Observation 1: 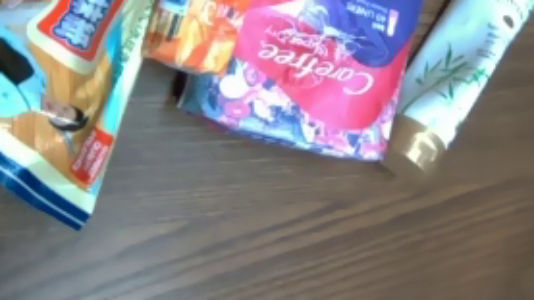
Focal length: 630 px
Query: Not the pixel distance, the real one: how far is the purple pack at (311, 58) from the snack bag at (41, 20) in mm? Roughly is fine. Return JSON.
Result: {"result_mm": 152}
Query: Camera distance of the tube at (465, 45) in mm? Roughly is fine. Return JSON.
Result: {"result_mm": 435}
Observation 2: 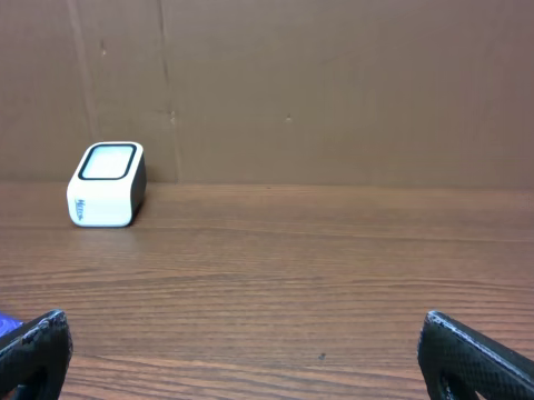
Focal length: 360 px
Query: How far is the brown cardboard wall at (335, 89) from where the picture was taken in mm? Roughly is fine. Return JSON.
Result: {"result_mm": 574}
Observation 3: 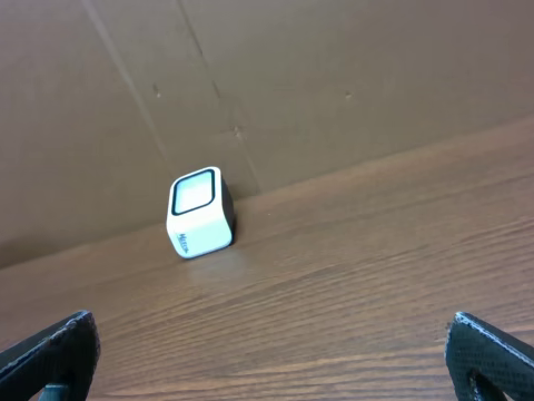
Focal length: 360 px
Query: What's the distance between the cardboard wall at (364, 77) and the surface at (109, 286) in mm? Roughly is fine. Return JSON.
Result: {"result_mm": 511}
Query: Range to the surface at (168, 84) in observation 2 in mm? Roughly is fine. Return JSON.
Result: {"result_mm": 575}
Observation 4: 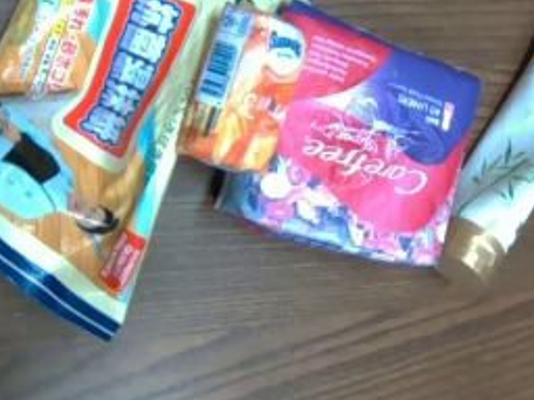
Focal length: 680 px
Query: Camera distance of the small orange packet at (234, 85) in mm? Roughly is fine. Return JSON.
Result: {"result_mm": 315}
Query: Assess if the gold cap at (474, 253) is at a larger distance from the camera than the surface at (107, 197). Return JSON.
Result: {"result": true}
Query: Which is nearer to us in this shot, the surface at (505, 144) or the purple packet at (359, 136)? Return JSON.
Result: {"result": "purple packet at (359, 136)"}
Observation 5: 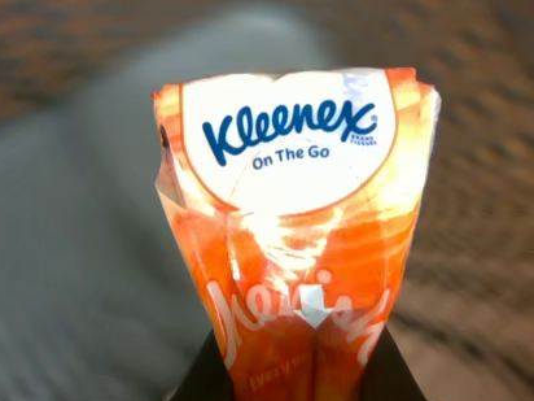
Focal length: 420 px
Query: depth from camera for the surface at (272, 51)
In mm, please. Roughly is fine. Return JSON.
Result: {"result_mm": 361}
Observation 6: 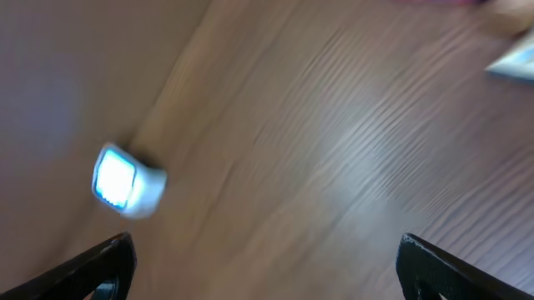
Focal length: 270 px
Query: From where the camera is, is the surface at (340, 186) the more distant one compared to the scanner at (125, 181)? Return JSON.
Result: {"result": false}
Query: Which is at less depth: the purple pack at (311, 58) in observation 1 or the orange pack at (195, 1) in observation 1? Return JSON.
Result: {"result": "orange pack"}
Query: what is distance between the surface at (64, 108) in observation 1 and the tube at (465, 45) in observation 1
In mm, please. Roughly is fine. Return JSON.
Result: {"result_mm": 274}
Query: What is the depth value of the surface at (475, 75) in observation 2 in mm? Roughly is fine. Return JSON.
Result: {"result_mm": 561}
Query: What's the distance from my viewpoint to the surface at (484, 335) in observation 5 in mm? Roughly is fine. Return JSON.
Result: {"result_mm": 407}
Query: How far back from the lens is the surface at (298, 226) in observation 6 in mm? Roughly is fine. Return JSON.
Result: {"result_mm": 443}
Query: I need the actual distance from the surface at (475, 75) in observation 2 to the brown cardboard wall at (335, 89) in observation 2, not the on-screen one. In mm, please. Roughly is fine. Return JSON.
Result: {"result_mm": 207}
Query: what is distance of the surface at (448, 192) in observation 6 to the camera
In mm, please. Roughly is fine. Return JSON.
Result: {"result_mm": 345}
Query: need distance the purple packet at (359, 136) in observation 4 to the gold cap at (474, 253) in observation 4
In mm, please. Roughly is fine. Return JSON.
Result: {"result_mm": 110}
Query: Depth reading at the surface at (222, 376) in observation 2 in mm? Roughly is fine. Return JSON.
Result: {"result_mm": 287}
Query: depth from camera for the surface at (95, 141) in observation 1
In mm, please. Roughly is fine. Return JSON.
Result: {"result_mm": 324}
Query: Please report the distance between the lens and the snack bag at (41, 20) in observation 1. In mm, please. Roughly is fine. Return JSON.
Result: {"result_mm": 338}
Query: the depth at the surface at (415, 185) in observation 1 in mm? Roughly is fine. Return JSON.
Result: {"result_mm": 476}
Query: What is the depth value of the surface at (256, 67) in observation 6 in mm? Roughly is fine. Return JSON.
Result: {"result_mm": 487}
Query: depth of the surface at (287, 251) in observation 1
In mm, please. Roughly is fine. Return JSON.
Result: {"result_mm": 443}
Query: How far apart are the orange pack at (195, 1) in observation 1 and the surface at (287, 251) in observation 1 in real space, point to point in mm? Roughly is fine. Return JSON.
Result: {"result_mm": 204}
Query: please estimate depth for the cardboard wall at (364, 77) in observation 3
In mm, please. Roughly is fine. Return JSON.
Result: {"result_mm": 554}
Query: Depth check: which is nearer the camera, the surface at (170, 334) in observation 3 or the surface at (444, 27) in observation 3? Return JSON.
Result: {"result": "surface at (170, 334) in observation 3"}
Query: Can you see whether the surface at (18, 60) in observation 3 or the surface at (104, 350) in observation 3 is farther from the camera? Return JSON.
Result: {"result": "surface at (18, 60) in observation 3"}
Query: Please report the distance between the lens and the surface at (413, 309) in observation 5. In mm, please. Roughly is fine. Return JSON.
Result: {"result_mm": 395}
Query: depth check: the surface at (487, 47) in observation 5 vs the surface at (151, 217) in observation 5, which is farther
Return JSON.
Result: {"result": "surface at (487, 47) in observation 5"}
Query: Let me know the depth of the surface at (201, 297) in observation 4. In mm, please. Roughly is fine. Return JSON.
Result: {"result_mm": 404}
